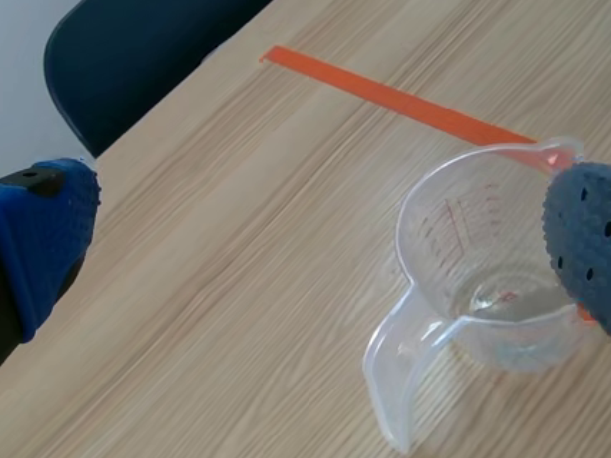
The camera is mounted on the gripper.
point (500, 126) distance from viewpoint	0.39 m
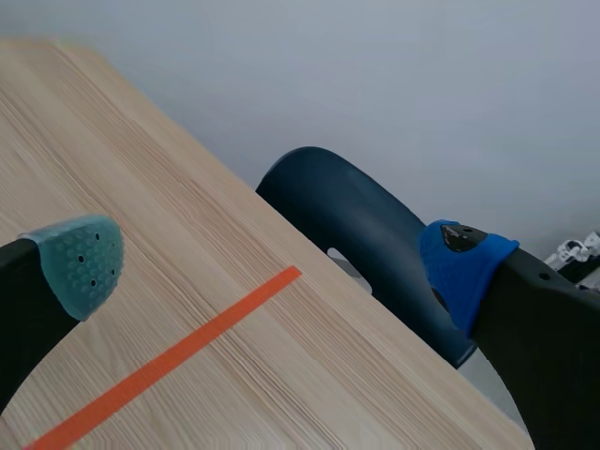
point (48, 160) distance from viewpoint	0.48 m
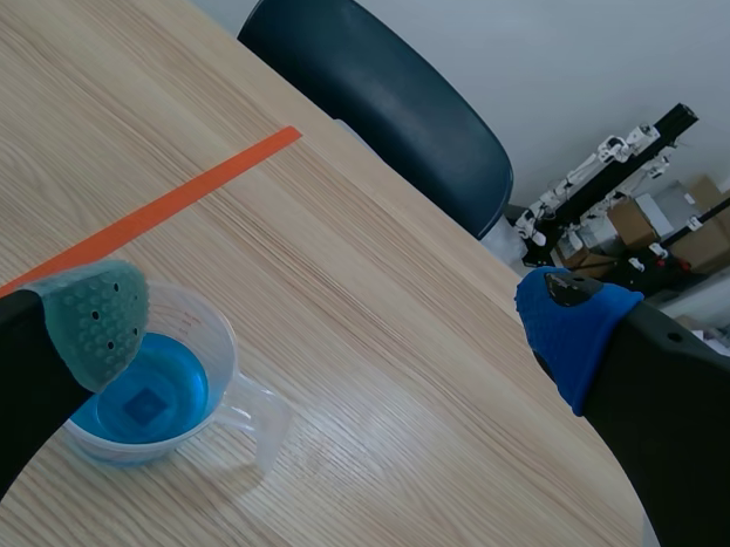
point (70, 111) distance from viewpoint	0.40 m
